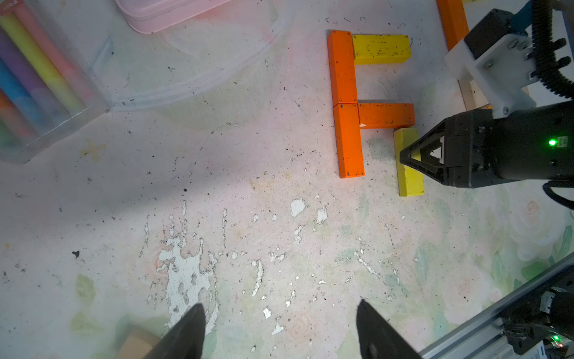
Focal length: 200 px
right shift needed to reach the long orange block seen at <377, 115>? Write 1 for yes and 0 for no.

1

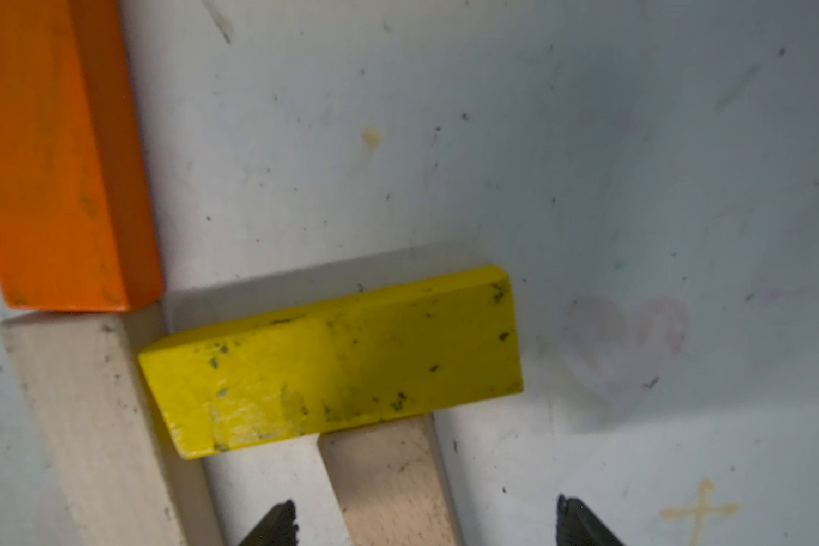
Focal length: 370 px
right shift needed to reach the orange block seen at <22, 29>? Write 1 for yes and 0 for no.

0

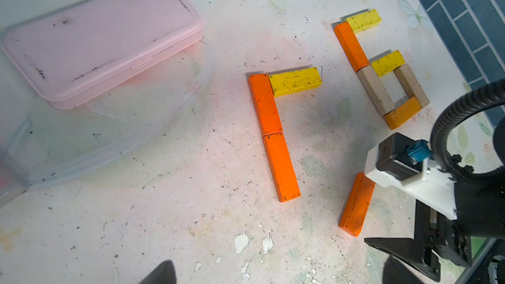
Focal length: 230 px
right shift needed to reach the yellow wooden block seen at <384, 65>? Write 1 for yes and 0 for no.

1

